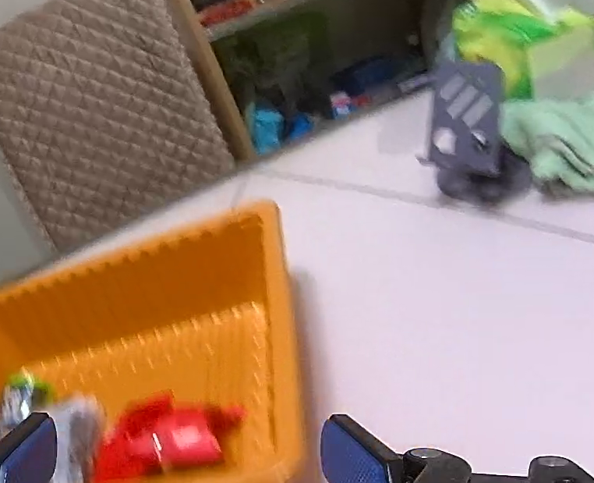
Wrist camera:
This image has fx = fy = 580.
Depth comparison between the spot at pixel column 67, row 212 and the green cloth at pixel column 568, row 140: which is farther? Answer: The spot at pixel column 67, row 212.
For my depth test, please say which of the tray at pixel column 113, row 257 and the spot at pixel column 274, row 97 is the farther object. Answer: The spot at pixel column 274, row 97.
How much distance lies between the spot at pixel column 113, row 138 and the green cloth at pixel column 568, row 140, point to point (cm)? Answer: About 90.6 cm.
How far apart are the red packets at pixel column 171, row 439 and the tray at pixel column 113, row 257 in real space, point to point (cm)? Answer: About 16.4 cm.
How far back from the lens is the grey packet at pixel column 78, row 435 (cm)? Answer: About 33.2 cm.
Quick check: how far is the spot at pixel column 333, row 243 from the grey packet at pixel column 78, row 435 (cm)? Answer: About 23.6 cm.
Check whether the red packets at pixel column 171, row 439 lies at a greater depth than the spot at pixel column 113, row 138. Reply YES or NO. Answer: NO.
Can you estimate how far the spot at pixel column 188, row 246 is from the spot at pixel column 274, row 97 (cm)? Answer: About 93.9 cm.
